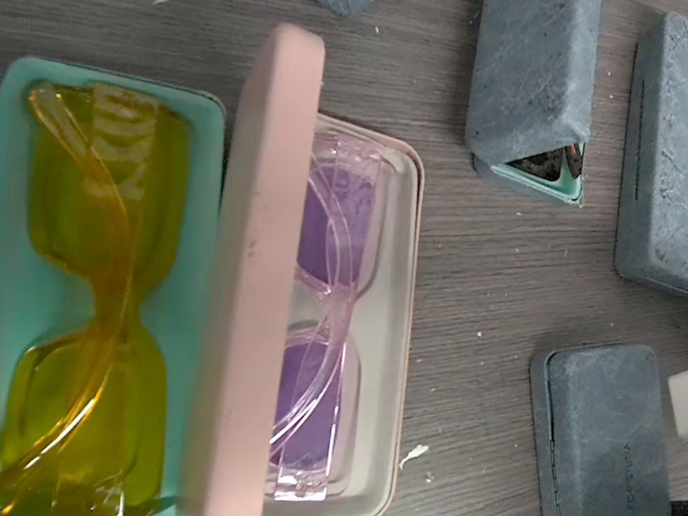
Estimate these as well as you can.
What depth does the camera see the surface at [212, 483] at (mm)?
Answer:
172 mm
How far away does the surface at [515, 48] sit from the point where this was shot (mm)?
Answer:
263 mm
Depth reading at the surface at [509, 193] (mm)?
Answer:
310 mm
